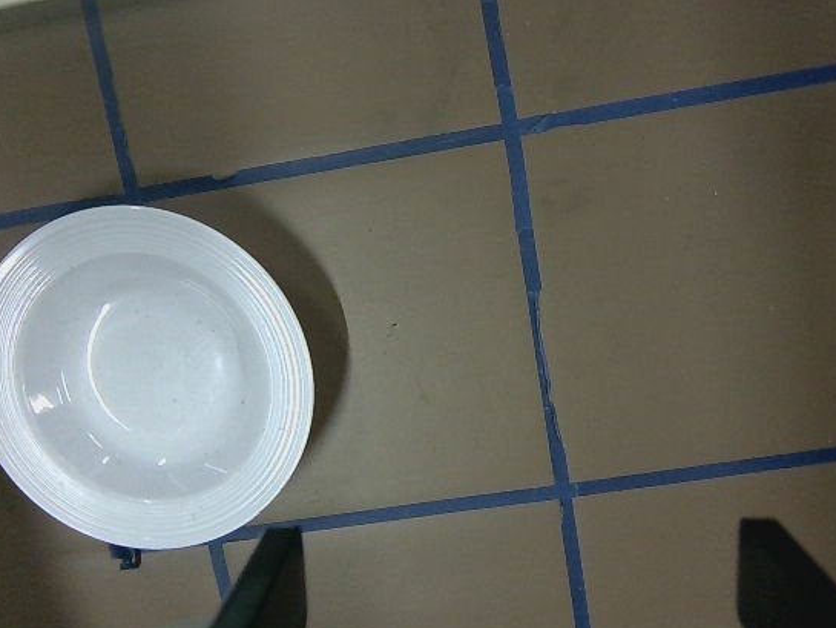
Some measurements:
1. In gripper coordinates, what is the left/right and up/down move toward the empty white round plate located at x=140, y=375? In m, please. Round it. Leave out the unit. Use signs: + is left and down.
[+0.23, +0.03]
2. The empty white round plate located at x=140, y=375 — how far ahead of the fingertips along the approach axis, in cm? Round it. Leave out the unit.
31
